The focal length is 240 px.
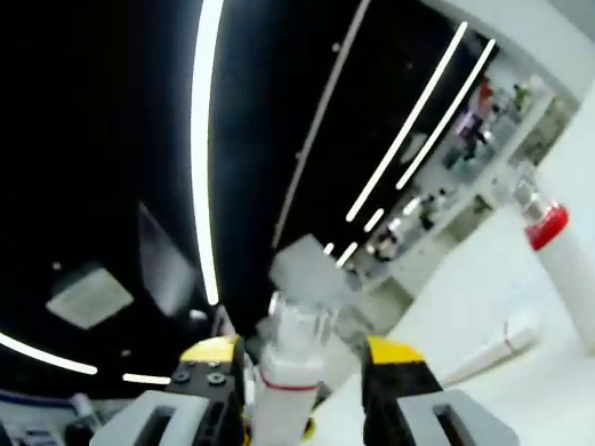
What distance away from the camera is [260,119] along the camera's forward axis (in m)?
2.542

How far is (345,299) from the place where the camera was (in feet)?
14.911

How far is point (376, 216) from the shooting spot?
5123 mm

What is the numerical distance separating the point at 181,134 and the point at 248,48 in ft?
3.452

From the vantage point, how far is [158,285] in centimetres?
96.5

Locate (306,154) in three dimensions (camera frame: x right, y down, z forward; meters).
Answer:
(0.121, -0.931, 3.231)

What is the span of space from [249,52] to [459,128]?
13.169 feet

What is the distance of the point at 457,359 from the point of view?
0.252 m

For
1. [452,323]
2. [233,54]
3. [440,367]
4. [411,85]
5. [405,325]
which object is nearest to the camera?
[440,367]

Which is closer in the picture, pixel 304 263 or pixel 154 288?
pixel 154 288

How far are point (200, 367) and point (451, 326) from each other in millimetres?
461

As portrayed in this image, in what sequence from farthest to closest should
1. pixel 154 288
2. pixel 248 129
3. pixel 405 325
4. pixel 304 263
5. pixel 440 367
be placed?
pixel 304 263 → pixel 248 129 → pixel 154 288 → pixel 405 325 → pixel 440 367

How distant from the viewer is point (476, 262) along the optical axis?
1.686 ft

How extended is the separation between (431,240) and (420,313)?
209.3 centimetres

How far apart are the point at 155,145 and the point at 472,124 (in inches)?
195.84

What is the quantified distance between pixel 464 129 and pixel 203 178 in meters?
4.515

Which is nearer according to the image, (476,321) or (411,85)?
(476,321)

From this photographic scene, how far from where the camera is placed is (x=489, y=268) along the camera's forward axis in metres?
0.407

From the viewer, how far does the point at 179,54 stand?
149.6 cm

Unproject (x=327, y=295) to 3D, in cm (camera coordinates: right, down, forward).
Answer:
(58.6, 143.9, 465.1)

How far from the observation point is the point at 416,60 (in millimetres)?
2914

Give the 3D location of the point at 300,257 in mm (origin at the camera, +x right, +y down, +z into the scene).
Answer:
(71, 743, 5152)

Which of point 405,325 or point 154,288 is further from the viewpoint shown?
point 154,288
